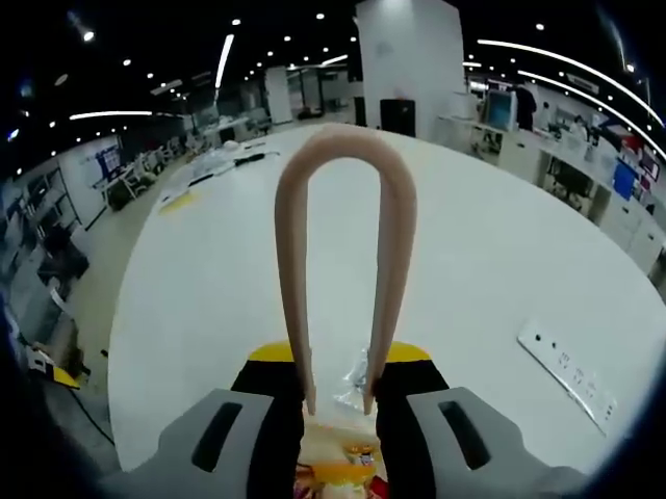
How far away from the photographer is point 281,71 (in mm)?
4593

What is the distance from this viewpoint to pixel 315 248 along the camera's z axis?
1.168ft

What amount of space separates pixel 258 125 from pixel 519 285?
6512 millimetres

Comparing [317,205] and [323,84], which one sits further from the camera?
[323,84]

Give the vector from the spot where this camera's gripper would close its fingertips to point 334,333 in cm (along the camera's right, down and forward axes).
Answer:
(-1.6, 4.6, 11.1)

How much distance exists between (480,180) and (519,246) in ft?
0.981

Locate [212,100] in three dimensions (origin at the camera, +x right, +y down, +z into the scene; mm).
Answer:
(-3470, -4006, 4397)

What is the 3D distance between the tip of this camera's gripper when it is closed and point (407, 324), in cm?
13.4

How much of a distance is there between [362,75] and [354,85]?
44.4cm

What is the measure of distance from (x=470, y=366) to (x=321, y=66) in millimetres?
6897

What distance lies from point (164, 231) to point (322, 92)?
638.7 cm

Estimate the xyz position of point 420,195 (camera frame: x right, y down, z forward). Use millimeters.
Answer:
(186, -110, 465)

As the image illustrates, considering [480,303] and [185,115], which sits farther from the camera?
[185,115]

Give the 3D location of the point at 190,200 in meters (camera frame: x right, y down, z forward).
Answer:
(-0.490, -0.149, 0.607)

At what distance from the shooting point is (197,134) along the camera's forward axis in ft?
15.378

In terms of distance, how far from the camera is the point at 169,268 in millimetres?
349

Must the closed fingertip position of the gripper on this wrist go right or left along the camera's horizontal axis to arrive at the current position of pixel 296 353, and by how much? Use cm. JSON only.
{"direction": "left", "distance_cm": 2.6}

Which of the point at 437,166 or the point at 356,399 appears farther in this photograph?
the point at 437,166

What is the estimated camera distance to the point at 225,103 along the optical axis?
15.049ft

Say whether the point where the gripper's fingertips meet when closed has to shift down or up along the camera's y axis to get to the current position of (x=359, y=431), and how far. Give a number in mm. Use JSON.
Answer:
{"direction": "down", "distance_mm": 93}

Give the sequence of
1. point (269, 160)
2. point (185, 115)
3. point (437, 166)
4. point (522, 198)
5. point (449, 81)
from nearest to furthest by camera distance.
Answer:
point (522, 198) → point (437, 166) → point (269, 160) → point (449, 81) → point (185, 115)

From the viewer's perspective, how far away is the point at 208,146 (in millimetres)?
4380

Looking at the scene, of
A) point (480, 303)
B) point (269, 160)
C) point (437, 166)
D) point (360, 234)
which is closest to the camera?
point (480, 303)

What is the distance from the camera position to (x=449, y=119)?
1824 mm

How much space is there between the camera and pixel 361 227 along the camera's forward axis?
1.280ft

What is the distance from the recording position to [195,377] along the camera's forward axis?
0.190 m

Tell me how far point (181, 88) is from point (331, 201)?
6951 millimetres
